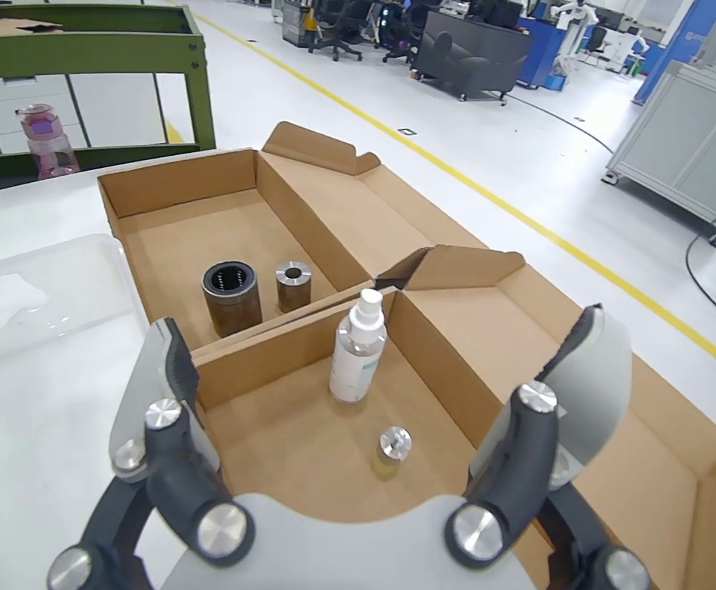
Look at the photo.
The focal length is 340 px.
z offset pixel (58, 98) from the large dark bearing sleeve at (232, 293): 1.18 m.
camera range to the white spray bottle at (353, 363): 0.28 m.
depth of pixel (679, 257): 1.83 m.
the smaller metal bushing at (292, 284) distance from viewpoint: 0.37 m.
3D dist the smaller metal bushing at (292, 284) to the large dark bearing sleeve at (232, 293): 0.07 m.
